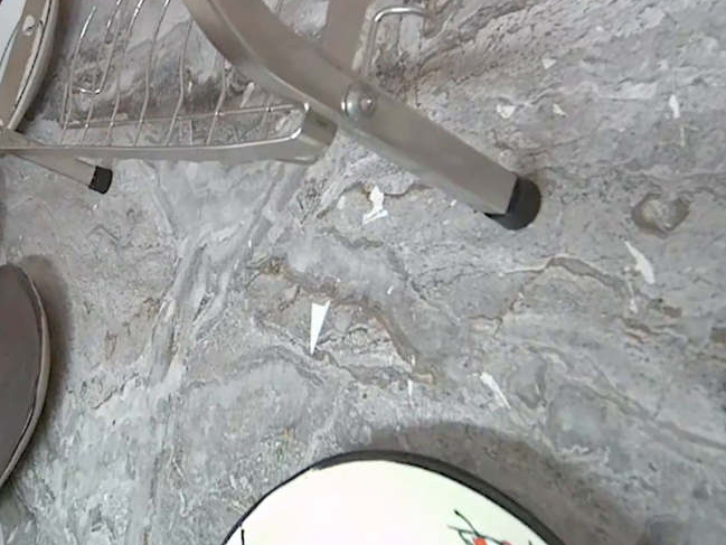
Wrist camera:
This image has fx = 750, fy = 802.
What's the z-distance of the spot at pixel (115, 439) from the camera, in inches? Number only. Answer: 15.3
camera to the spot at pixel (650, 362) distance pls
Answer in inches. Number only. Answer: 8.5
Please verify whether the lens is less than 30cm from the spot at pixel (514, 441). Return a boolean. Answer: true
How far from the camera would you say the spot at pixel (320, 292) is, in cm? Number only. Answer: 30.7
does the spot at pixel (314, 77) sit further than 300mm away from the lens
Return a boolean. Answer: false
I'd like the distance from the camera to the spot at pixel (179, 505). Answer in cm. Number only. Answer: 34.0
